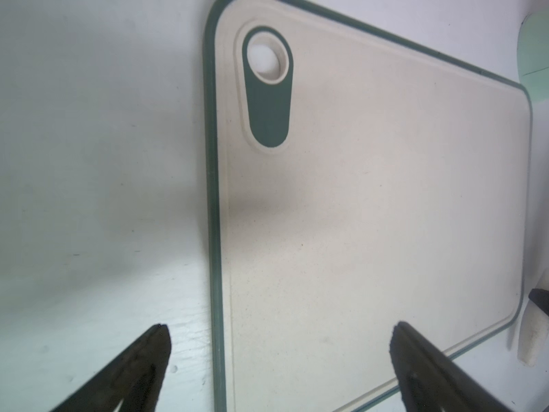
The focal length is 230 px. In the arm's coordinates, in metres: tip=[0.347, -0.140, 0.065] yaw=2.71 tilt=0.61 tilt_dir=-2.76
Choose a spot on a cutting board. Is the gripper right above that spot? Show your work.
Cutting board: at (368, 140)
Where the gripper would land: (245, 287)
Error right in the image ≈ 0.098 m
Error up in the image ≈ 0.093 m
Image right, in the arm's axes = (cos(yaw), sin(yaw)) = (cos(2.71), sin(2.71)) = (-0.908, 0.418)
Image up, in the arm's axes = (-sin(yaw), cos(yaw)) = (-0.418, -0.908)
Move = error right × image right + error up × image up = 0.098 × (-0.908, 0.418) + 0.093 × (-0.418, -0.908) = (-0.128, -0.043) m
New position = tip + move = (0.347, -0.140) + (-0.128, -0.043) = (0.219, -0.183) m
Length of the move = √((-0.128)² + (-0.043)²) = 0.135 m
Lined up (within 0.02 m)? 0.135 ≥ 0.02, so no
